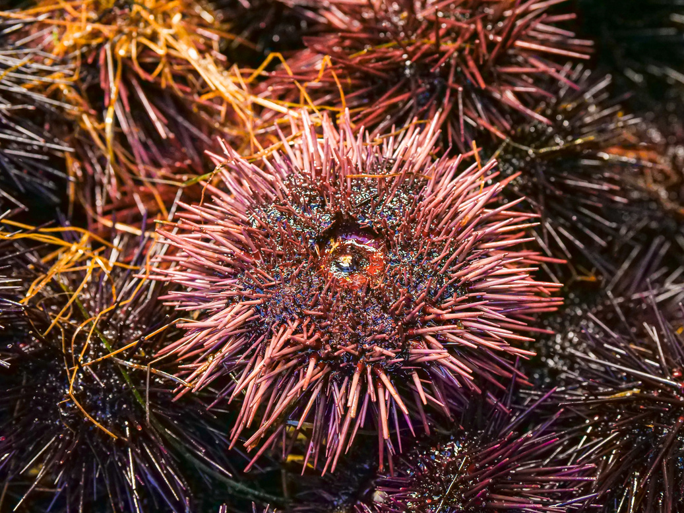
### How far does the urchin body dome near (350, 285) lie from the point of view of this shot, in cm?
26.1 centimetres.

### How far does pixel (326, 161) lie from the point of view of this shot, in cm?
27.4 centimetres.

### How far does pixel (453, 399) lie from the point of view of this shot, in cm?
28.0 centimetres.

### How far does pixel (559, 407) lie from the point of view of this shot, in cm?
30.0 centimetres.

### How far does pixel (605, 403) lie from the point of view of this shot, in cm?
28.8 centimetres.

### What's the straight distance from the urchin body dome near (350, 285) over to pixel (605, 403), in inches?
3.9 inches.

